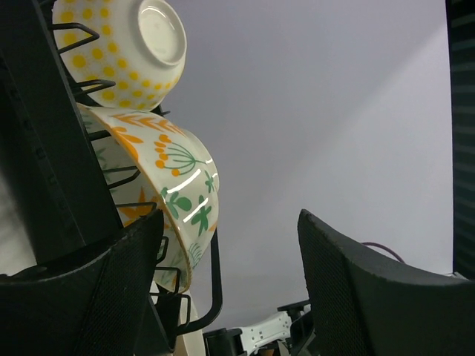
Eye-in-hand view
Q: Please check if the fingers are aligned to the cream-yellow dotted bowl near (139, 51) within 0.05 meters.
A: Nope.
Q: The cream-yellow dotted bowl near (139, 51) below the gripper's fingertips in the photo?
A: Nope.
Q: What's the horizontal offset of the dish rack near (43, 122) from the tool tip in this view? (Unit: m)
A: About 0.073 meters left, I think.
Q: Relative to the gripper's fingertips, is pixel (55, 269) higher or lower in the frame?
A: Pixel (55, 269) is lower in the frame.
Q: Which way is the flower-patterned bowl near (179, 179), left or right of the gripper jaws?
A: Hmm, left.
